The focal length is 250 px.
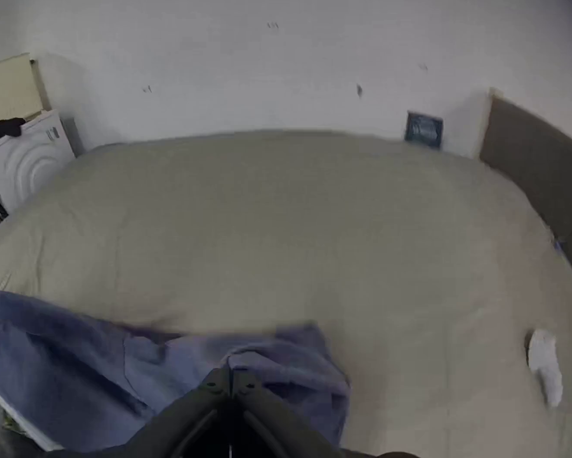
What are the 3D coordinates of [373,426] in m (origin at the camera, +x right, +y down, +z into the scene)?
(0.107, 0.202, 0.198)

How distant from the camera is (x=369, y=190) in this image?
57.0 cm

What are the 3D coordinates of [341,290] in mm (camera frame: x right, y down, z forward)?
(82, 86, 342)

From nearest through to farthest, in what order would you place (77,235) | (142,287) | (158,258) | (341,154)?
(142,287) → (158,258) → (77,235) → (341,154)

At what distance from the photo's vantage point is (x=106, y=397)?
0.610ft

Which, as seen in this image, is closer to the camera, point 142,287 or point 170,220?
point 142,287

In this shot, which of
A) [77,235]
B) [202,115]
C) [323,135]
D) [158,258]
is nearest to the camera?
[158,258]

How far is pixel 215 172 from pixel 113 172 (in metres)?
0.435

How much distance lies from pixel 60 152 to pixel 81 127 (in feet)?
0.778

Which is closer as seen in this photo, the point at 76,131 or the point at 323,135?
the point at 323,135

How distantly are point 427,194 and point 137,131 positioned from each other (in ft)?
4.434

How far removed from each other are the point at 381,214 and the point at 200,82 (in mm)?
972

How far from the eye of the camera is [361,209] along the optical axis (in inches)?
19.77

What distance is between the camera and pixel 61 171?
87.1 cm

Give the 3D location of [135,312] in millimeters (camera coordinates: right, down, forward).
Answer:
(-216, 119, 295)

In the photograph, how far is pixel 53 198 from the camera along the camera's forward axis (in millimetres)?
629

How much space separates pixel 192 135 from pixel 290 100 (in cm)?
50.3

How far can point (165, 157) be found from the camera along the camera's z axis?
802mm

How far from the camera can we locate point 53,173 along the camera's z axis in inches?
36.75

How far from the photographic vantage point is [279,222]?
46.5cm

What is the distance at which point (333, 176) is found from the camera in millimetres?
621

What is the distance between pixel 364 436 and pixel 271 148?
2.608 feet

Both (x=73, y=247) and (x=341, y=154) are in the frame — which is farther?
(x=341, y=154)
